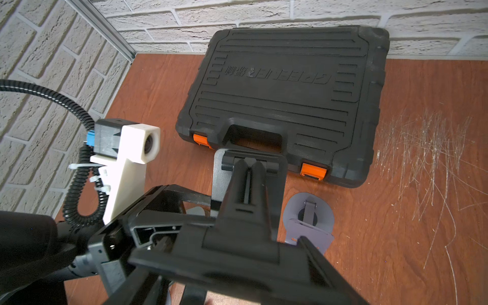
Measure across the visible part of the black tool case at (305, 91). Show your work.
Physical size ≈ 35.0 cm
Endpoints: (201, 64), (379, 111)
Size in the image = √((379 − 201)² + (111 − 64)²) = 184 px
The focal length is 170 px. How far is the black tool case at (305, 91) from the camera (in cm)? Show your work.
Distance from the camera = focal length × physical size / size in the image = 170 × 35.0 / 184 = 32.3 cm
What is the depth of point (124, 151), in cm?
15.5
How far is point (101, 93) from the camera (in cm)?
62.3
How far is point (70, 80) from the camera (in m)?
0.541
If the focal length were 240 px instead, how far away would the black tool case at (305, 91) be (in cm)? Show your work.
Distance from the camera = focal length × physical size / size in the image = 240 × 35.0 / 184 = 45.7 cm
